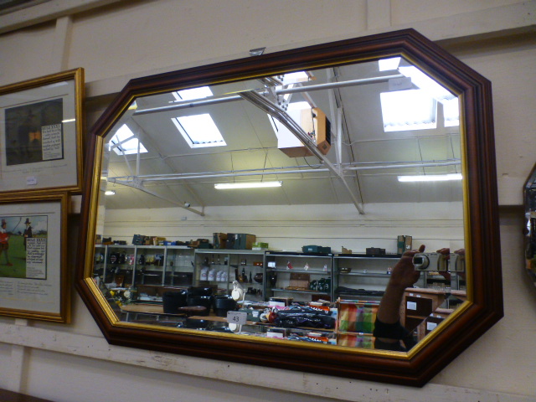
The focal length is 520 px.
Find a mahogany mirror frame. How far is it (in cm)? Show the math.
Pixel: (313, 354)
Edge pixels: (79, 257), (494, 193)
Span in the image = √((494 - 79)² + (257 - 193)²) = 420 px
Real span ≈ 98.0 cm
Distance = focal length · real span / span in the image = 520 · 98.0 / 420 = 121.3 cm
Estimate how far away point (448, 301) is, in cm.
117.4
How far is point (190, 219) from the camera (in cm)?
167.2
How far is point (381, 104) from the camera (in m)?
1.36
